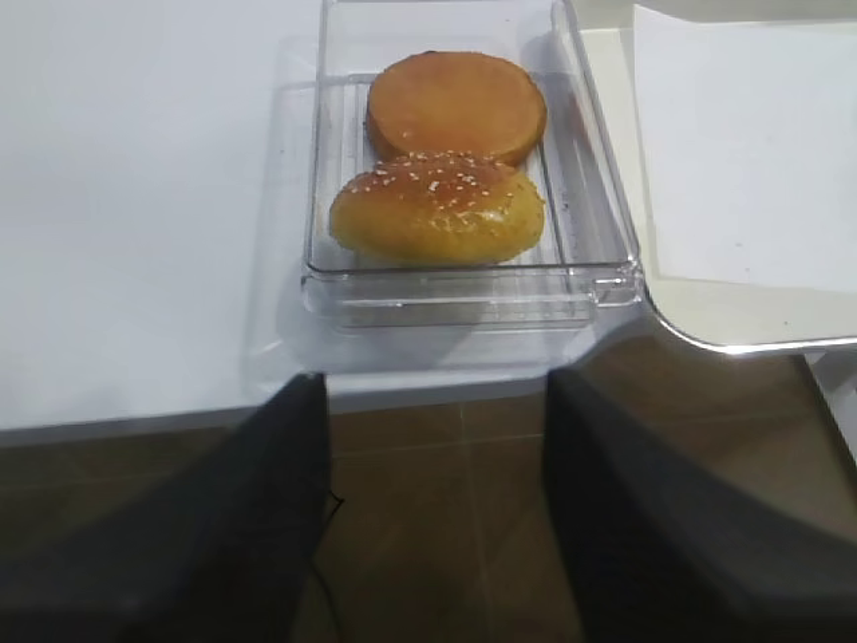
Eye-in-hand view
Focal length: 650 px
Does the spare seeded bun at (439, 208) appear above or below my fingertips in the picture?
Above.
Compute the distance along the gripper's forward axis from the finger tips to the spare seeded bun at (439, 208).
144mm.
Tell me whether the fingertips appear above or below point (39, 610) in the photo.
Above.
